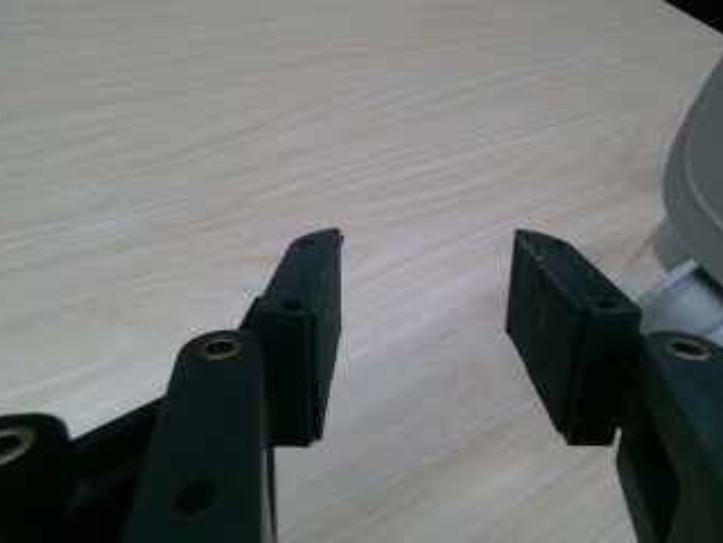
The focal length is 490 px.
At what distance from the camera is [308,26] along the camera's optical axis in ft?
1.28

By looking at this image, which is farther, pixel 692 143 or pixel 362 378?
pixel 362 378

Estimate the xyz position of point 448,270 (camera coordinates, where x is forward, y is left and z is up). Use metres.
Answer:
(0.247, -0.044, 0.001)

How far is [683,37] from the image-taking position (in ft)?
1.56

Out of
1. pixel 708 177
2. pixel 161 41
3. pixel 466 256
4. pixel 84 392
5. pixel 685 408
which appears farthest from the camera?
pixel 161 41

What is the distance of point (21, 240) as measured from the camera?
0.23 metres

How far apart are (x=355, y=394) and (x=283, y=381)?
0.12 m

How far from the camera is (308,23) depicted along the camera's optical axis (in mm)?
393

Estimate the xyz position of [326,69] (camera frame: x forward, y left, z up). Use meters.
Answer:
(0.355, 0.025, 0.145)

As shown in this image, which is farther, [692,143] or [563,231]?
[563,231]

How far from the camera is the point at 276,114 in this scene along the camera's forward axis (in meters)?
0.31

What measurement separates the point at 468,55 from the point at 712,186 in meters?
0.31

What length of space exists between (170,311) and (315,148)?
132 mm

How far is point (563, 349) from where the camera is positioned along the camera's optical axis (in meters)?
0.08

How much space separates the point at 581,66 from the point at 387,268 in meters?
0.29

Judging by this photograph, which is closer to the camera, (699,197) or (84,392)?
(699,197)

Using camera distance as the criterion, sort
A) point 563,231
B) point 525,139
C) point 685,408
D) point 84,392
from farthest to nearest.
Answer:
point 525,139, point 563,231, point 84,392, point 685,408

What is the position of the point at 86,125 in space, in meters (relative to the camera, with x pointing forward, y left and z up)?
(0.288, 0.155, 0.083)

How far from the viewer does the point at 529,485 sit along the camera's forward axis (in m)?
0.18

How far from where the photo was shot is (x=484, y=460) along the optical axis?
7.44 inches

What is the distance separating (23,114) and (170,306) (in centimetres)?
16.4

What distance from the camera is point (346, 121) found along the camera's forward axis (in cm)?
31.7

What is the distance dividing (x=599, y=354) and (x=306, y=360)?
0.160 feet
